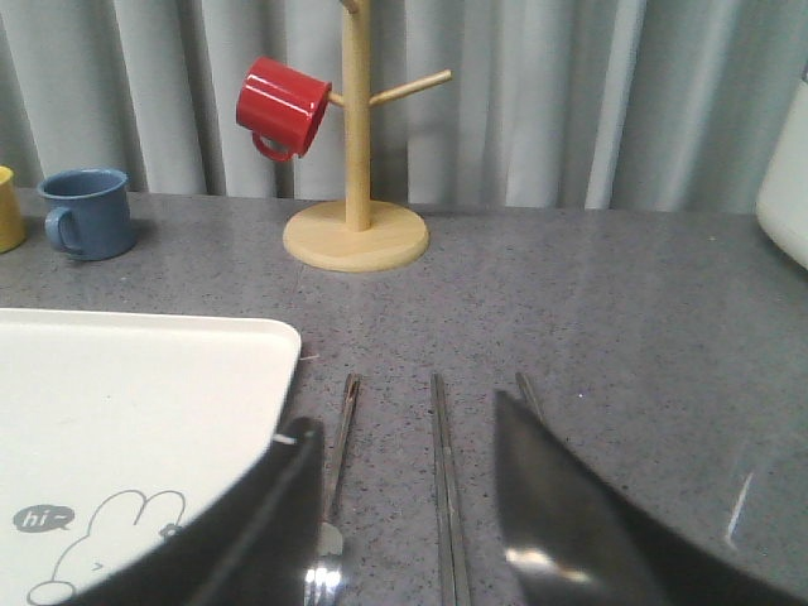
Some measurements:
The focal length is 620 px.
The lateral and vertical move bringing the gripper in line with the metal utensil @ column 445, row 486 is 21mm right and 163mm down.
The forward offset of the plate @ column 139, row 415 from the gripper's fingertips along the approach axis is 251mm.
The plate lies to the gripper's left.
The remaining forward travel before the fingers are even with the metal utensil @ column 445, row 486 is 200mm.
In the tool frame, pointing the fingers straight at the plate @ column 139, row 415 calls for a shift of 174mm left and 148mm down.
